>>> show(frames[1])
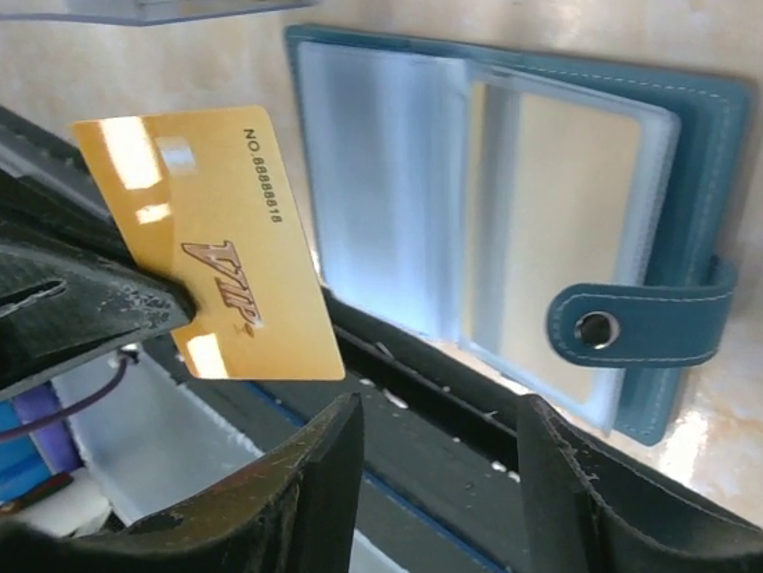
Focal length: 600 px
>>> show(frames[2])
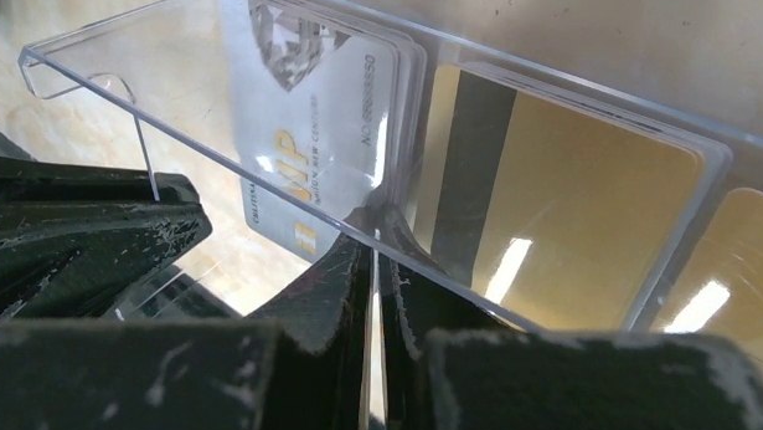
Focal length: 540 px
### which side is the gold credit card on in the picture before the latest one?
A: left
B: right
A

